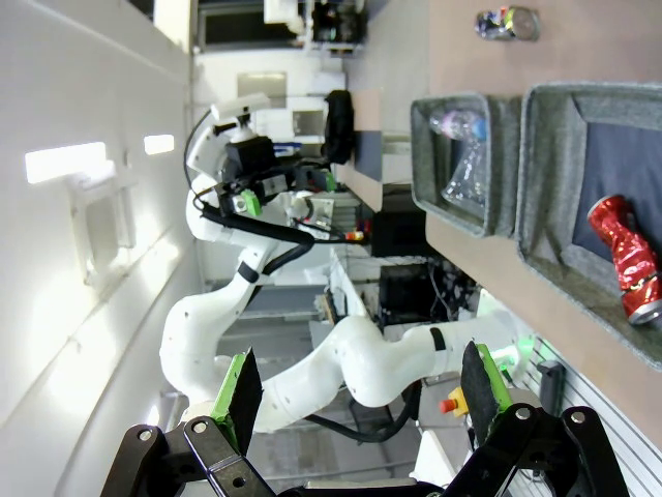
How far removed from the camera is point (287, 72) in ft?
16.736

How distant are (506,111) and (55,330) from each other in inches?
93.24

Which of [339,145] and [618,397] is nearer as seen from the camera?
[618,397]

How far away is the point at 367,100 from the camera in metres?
1.773

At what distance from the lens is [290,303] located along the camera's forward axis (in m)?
5.175

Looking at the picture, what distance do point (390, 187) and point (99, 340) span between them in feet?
7.455

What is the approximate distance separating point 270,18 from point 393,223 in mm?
3757

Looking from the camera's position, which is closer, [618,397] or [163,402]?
[618,397]

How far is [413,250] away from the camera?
1866 mm

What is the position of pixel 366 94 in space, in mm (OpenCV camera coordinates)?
(158, -809, 1784)

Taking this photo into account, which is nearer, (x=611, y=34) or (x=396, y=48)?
(x=611, y=34)

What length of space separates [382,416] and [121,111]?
3.347 metres

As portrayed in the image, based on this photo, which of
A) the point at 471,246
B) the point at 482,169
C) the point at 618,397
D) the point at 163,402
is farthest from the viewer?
the point at 163,402

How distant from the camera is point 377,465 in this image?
299.2 cm

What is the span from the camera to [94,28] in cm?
209.6

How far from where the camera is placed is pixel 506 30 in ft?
1.406

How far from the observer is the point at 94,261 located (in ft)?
7.695

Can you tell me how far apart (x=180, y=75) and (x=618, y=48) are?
5455mm

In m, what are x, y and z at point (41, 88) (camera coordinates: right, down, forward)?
(-1.761, -1.000, 1.600)

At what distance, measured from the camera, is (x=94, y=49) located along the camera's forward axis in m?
2.169

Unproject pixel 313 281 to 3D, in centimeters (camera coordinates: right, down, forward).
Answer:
(-16.0, 19.3, 281.8)

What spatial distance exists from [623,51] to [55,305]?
2.534m

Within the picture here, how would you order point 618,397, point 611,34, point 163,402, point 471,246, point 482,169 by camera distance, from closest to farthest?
1. point 611,34
2. point 618,397
3. point 482,169
4. point 471,246
5. point 163,402
